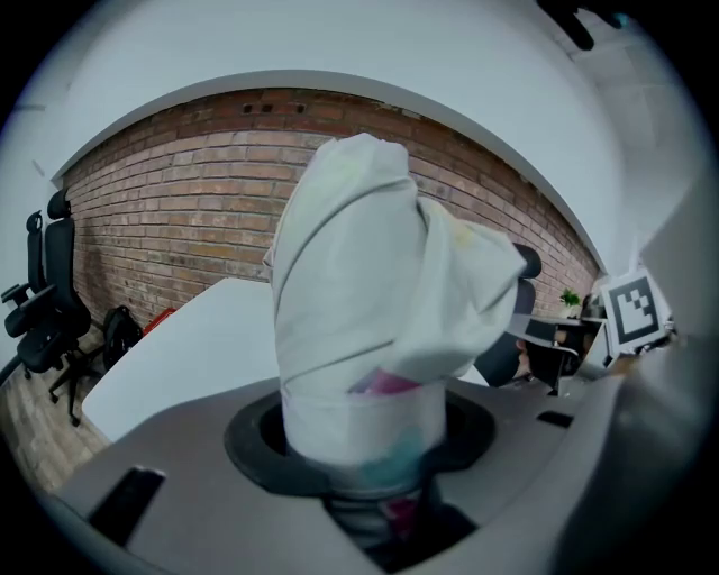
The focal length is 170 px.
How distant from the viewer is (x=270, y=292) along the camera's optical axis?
0.54 m

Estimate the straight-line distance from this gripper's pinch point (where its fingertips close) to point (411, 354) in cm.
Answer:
6.4

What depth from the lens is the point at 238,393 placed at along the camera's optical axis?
0.07m

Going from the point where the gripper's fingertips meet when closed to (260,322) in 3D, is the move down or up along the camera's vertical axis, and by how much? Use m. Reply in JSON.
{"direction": "down", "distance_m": 0.036}

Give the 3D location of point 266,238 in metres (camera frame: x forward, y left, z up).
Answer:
(0.543, 0.323, 0.175)

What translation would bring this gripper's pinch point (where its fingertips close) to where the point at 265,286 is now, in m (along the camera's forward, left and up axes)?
(0.461, 0.345, 0.058)

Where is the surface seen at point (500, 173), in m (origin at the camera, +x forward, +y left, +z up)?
(0.519, -0.609, 0.495)

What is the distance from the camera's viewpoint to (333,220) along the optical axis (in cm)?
6.2

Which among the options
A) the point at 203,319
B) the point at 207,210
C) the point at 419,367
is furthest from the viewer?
the point at 207,210

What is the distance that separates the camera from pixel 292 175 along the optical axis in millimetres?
476

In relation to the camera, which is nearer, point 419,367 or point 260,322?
point 419,367

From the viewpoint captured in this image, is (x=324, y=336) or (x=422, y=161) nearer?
(x=324, y=336)

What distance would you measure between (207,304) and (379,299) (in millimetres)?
559

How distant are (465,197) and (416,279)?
723mm

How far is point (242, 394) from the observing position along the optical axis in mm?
65

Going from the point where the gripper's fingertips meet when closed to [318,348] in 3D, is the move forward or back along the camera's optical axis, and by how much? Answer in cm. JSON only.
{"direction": "back", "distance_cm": 5.0}

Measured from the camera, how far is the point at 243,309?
1.393 feet

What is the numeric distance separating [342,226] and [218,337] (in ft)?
1.37

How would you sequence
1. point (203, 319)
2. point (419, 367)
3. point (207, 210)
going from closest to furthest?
point (419, 367)
point (203, 319)
point (207, 210)

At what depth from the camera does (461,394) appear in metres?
0.07

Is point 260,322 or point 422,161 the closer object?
point 260,322

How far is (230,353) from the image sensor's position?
0.28 m

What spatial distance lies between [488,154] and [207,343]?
110.5 cm

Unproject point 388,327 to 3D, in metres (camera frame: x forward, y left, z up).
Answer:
(0.061, -0.011, -0.014)

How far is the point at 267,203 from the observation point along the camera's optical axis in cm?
49.9

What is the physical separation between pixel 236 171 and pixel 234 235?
228mm

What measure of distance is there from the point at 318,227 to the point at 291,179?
57.2cm
